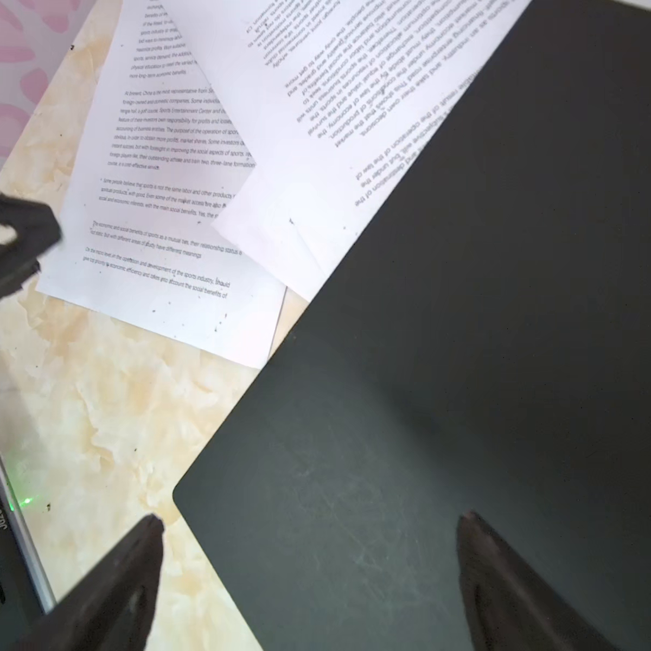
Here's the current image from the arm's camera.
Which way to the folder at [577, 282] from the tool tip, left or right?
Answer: right
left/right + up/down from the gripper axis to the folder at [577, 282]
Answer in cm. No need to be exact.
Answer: right by 11, up by 4
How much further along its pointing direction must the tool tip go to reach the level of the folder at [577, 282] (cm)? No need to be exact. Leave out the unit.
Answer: 7
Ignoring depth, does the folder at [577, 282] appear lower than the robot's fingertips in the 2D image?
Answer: no
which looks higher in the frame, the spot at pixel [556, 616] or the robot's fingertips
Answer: the robot's fingertips
